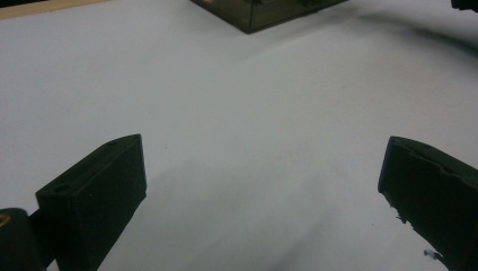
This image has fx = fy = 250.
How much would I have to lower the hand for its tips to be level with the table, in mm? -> The drop is 50 mm.
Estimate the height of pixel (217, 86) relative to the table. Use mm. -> Its height is 0 mm.
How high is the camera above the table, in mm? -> The camera is at 137 mm.
